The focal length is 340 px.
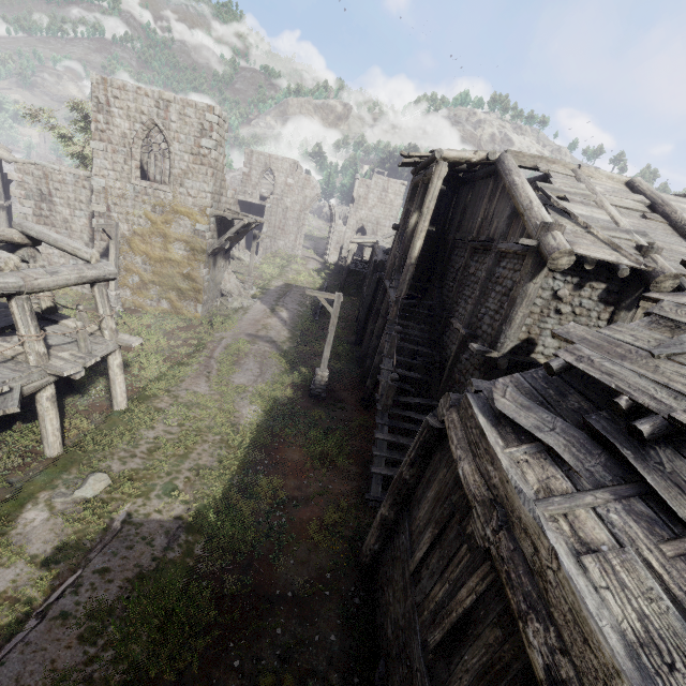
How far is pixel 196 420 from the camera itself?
1217 centimetres

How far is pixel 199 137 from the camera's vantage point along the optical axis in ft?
58.0

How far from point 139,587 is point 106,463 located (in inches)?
168

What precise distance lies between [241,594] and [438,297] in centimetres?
1273

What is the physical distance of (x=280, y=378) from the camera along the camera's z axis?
16.2m

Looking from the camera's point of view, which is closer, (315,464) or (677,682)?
(677,682)

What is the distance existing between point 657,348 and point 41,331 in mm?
12516

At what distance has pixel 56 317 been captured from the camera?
11258mm

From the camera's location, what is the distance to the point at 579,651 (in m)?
2.52

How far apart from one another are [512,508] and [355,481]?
26.1 ft

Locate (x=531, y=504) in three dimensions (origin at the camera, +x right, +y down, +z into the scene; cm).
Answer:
(196, 168, 358)

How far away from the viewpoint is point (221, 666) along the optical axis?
20.0 feet

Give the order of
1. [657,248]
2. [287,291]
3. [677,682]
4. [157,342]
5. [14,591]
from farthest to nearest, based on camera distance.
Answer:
[287,291]
[157,342]
[657,248]
[14,591]
[677,682]

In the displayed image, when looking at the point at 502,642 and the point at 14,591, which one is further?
the point at 14,591

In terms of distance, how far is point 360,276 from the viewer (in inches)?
1618

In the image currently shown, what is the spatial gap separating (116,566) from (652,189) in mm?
18333

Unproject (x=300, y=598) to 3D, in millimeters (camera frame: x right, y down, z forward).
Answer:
(-920, 5555, 7453)

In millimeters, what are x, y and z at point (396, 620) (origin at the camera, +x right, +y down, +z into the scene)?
(908, 4743, 5871)

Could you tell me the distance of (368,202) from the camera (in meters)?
41.4

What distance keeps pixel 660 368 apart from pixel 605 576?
2638mm

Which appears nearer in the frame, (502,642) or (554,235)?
(502,642)

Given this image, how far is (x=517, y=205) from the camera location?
33.0ft

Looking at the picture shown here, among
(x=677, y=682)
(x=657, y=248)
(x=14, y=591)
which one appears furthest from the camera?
(x=657, y=248)
